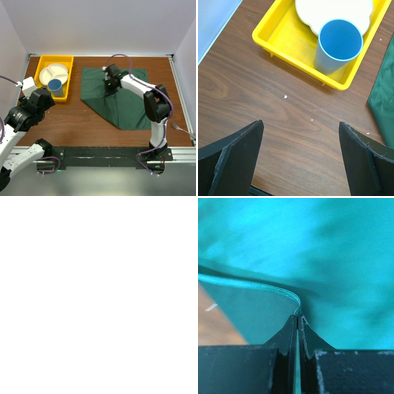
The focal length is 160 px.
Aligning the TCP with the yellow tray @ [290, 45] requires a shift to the left.
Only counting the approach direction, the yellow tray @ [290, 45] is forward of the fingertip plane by 12.1 inches.
